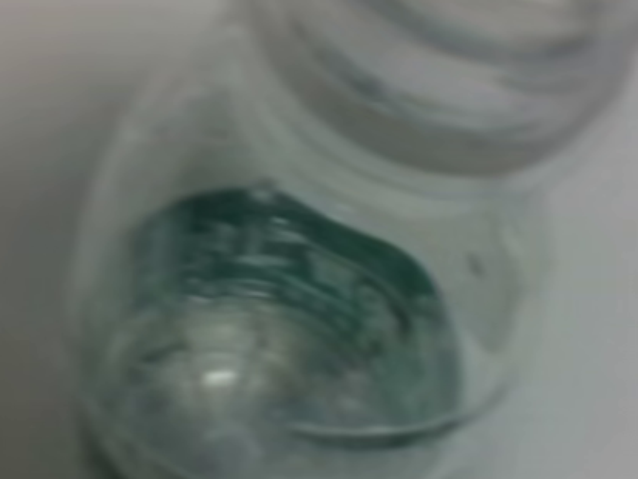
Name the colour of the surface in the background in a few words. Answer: Pale grey or off-white.
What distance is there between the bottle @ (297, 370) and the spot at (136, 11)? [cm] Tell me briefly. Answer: Approximately 10.9 cm.
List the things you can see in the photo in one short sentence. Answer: A clear, see-through container with a dark green patch on it rests on a pale surface.
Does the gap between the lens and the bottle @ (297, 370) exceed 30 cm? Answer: No.
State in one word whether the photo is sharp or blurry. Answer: Blurry
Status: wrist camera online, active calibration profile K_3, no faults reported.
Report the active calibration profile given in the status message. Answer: K_3
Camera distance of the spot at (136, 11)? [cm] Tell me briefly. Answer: Approximately 25.6 cm.
